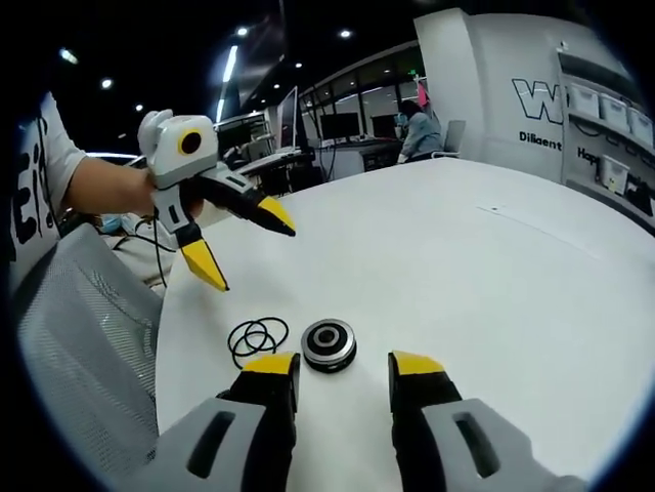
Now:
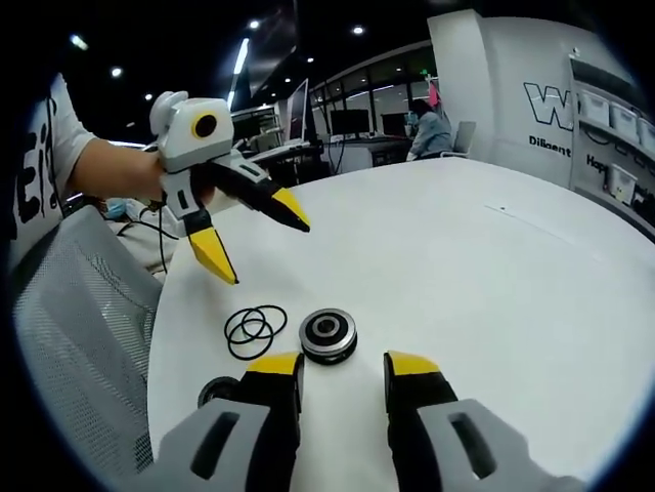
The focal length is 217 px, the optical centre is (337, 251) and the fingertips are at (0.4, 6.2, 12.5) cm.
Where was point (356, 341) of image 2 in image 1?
[356, 350]
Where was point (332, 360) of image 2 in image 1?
[333, 368]
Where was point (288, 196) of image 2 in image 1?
[275, 204]
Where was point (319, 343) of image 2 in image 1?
[320, 353]
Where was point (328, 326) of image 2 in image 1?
[328, 336]
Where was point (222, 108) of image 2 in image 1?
[206, 125]
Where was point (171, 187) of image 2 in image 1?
[162, 202]
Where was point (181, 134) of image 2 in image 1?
[168, 152]
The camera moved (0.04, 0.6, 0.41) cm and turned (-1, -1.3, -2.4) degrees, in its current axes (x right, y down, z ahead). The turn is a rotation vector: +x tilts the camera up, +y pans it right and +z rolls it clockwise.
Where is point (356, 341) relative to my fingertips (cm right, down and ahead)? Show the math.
In image 1: (356, 350)
Lens distortion: small
With the camera's turn undone = (356, 350) rotated by (1, 1.3, 2.4) degrees = (357, 346)
Parallax in y = 346 - 341 = 5 px, too small to triangulate
Estimated depth ≈ 14.9 cm
Right of the camera ≈ 1.4 cm
Down from the camera ≈ 6.6 cm
From the fingertips = (right, down, depth) - fingertips = (1.4, 6.6, 14.9) - (0.4, 6.2, 12.5) = (1.0, 0.4, 2.4) cm
Between the fingers? no
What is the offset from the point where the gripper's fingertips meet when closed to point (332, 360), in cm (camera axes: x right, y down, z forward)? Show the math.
In image 1: (333, 368)
Lens distortion: small
With the camera's turn undone = (333, 368) rotated by (1, 1.3, 2.4) degrees = (333, 363)
Parallax in y = 363 - 360 = 3 px, too small to triangulate
Estimated depth ≈ 13.8 cm
Right of the camera ≈ -0.4 cm
Down from the camera ≈ 7.6 cm
From the fingertips = (right, down, depth) - fingertips = (-0.4, 7.6, 13.8) - (0.4, 6.2, 12.5) = (-0.8, 1.4, 1.3) cm
Between the fingers? maybe
